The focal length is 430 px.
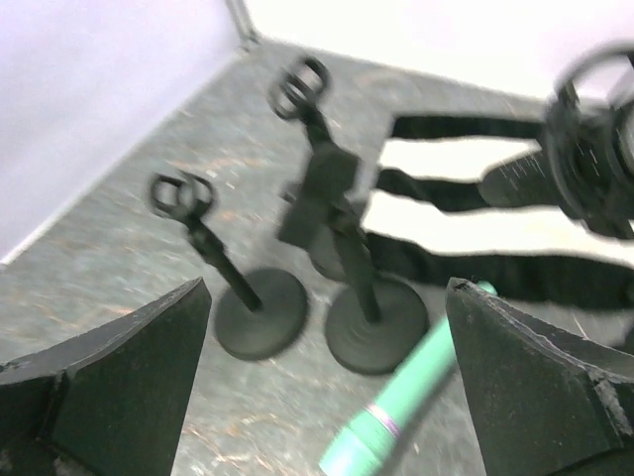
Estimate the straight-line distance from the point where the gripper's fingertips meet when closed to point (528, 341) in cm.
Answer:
7.4

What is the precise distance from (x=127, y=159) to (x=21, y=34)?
220mm

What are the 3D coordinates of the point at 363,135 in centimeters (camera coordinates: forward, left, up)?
(62.6, -6.8, 15.0)

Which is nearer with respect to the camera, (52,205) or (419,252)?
(419,252)

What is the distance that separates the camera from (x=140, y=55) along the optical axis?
2.526 ft

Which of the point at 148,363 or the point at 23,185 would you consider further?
the point at 23,185

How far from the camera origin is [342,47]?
0.78 meters

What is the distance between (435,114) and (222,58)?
1.796ft

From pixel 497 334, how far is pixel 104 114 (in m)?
0.82

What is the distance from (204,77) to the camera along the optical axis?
2.715 feet

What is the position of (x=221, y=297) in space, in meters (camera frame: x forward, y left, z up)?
(0.502, 0.111, -0.070)

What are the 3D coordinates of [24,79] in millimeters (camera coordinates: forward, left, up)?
(650, 437, 236)

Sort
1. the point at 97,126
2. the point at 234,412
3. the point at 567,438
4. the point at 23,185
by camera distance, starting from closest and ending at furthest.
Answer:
the point at 567,438 < the point at 234,412 < the point at 23,185 < the point at 97,126

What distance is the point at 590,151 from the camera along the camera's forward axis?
0.21 meters

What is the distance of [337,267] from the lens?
486 millimetres

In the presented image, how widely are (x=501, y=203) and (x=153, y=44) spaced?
69.6 centimetres

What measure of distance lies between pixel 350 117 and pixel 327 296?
30.5 centimetres

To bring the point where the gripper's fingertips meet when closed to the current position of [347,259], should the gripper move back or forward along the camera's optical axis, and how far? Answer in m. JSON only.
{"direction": "forward", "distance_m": 0.188}

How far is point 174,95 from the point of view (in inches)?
33.69

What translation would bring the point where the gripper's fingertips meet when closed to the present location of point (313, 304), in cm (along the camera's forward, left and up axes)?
(33.6, 0.7, -5.8)

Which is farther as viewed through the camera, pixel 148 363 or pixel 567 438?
pixel 148 363

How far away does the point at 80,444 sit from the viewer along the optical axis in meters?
0.07

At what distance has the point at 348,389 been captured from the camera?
0.42 m

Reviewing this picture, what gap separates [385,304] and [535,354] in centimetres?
36.4

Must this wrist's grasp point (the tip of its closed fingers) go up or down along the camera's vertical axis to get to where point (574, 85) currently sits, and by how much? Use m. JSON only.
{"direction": "up", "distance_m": 0.096}

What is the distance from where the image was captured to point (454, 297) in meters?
0.14

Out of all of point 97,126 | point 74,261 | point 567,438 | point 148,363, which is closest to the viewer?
point 567,438
